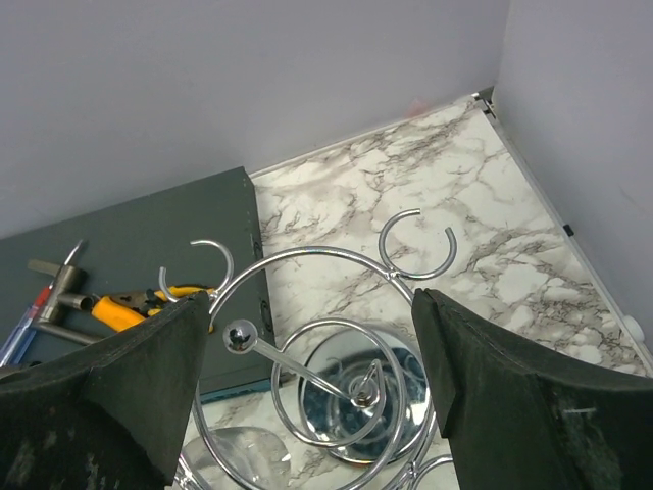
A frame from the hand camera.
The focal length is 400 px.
Q: From the camera, how far is pixel (585, 402) (cm)? Return JSON.
A: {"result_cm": 5.4}
Q: From the camera, how far is pixel (442, 74) (cm)? Return JSON.
A: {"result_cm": 53.7}
Q: From the camera, how far is pixel (165, 329) (cm)? Return JSON.
A: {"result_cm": 11.2}
Q: From the camera, how far is pixel (624, 207) (cm)? Return JSON.
A: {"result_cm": 40.0}
Q: From the camera, how far is pixel (561, 38) (cm)? Return JSON.
A: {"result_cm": 40.6}
Q: From the camera, how far is pixel (613, 15) (cm)? Return JSON.
A: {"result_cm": 33.8}
